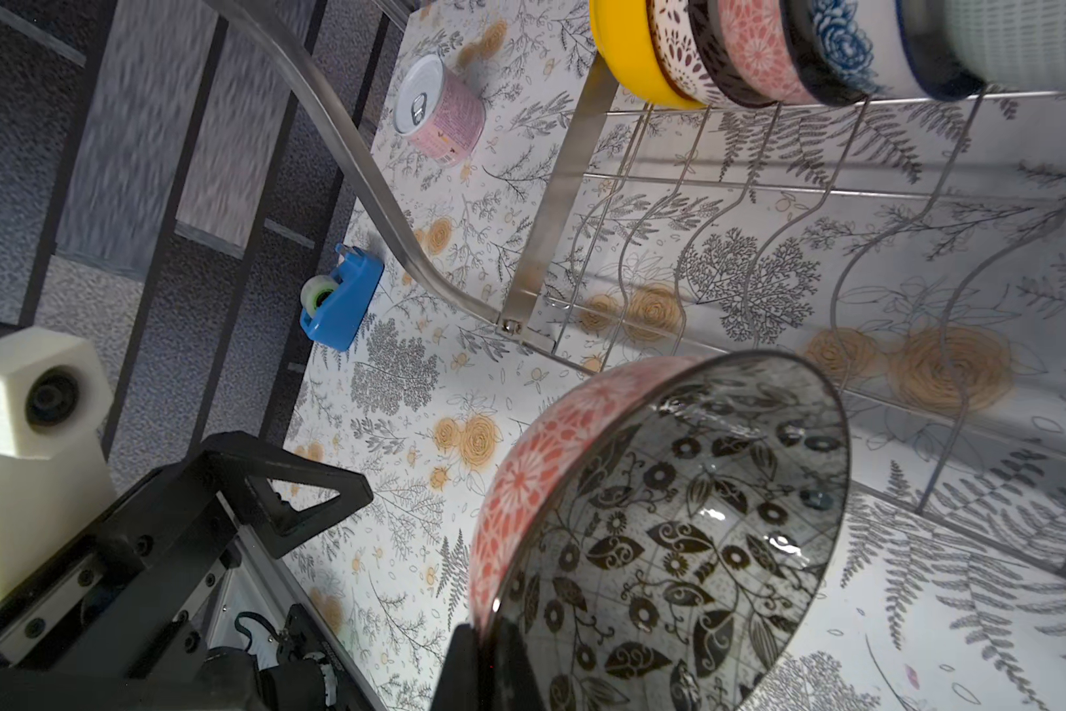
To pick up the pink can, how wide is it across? Probably around 96 mm.
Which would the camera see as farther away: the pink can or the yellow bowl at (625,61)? The pink can lies farther out.
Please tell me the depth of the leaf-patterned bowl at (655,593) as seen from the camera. The leaf-patterned bowl at (655,593) sits about 151 mm away.
